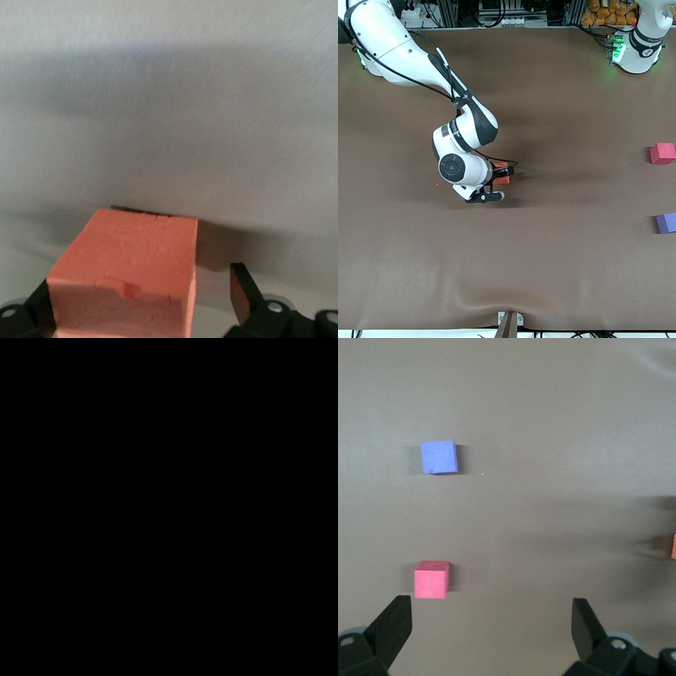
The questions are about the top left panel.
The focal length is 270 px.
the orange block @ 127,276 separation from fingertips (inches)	2.2
